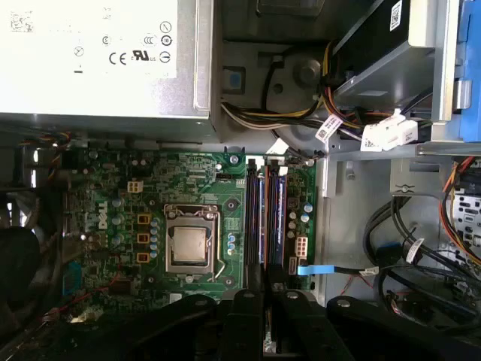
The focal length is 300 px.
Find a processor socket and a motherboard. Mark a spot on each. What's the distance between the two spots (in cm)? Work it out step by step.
Processor socket: pixel (192, 232), depth ≈ 27.9 cm
Motherboard: pixel (158, 221), depth ≈ 28.2 cm
Gap in the image plane ≈ 3.5 cm
Depth gap = 28.2 − 27.9 = 0.3 cm
Distance = √(gap in the image plane² + depth gap²) = √(3.5² + 0.3²) = 3.5 cm
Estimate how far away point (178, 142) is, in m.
0.284
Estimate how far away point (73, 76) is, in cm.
13.5
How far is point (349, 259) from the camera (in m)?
0.309
